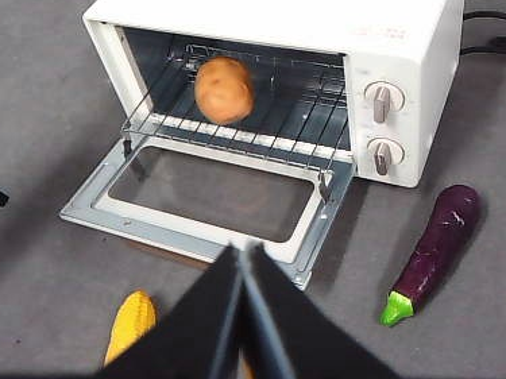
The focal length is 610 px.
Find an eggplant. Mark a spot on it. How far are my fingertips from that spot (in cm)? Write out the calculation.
Where the fingertips would meet: at (247, 258), depth ≈ 13.4 cm
Eggplant: at (455, 216), depth ≈ 59.0 cm
Forward = object depth - fingertip depth = 59.0 - 13.4 = 45.6 cm
Right of the fingertips ≈ 20.0 cm
Down from the fingertips ≈ 4.7 cm
Straight-line distance = √(forward² + right² + down²) = √(45.6² + 20.0² + 4.7²) = 50.0 cm
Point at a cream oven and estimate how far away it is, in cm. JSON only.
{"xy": [340, 18], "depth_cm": 56.5}
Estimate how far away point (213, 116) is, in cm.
64.6
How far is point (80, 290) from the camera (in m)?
0.650
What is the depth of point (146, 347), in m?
0.087
